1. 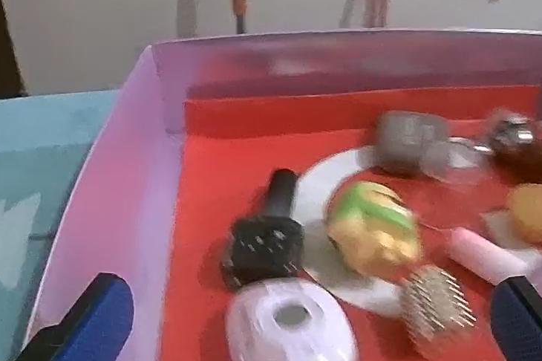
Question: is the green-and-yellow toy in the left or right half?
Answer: Right

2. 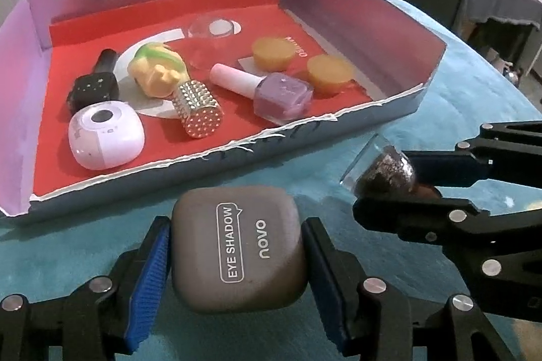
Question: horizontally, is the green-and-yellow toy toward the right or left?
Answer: Left

